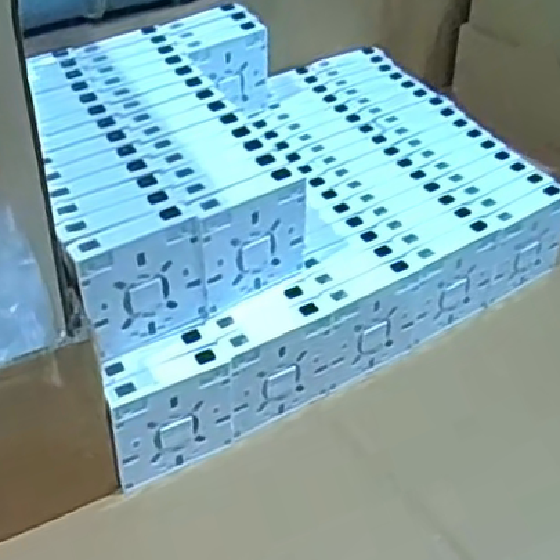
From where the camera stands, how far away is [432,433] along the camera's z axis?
66.9 centimetres

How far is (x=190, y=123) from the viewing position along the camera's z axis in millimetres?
640

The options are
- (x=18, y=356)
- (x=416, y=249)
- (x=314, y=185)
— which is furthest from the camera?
(x=314, y=185)

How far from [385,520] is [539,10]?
0.578 meters

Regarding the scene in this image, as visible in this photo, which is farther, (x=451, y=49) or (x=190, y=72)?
(x=451, y=49)

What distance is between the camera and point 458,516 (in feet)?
2.167

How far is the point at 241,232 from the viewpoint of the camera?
1.894ft

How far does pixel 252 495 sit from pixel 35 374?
0.611ft

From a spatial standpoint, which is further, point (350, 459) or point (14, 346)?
point (350, 459)

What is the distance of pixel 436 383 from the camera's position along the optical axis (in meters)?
0.667

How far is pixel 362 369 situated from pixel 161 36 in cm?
34.7

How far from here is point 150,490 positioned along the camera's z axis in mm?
581

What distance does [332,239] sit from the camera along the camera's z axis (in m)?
0.678

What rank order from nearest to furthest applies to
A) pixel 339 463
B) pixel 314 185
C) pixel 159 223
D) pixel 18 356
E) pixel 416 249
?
1. pixel 18 356
2. pixel 159 223
3. pixel 339 463
4. pixel 416 249
5. pixel 314 185

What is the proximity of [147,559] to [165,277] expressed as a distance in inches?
7.28

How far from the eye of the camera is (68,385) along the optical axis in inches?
19.91

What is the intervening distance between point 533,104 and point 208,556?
62.3 cm

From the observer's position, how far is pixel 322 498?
589 mm

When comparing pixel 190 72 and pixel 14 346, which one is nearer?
pixel 14 346

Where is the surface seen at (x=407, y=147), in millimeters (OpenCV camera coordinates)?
(118, -123, 782)

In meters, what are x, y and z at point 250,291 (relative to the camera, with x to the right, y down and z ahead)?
(-0.021, 0.008, 0.615)

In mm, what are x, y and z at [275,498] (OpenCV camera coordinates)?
(-3, 150, 590)

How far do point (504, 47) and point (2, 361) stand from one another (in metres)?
0.688
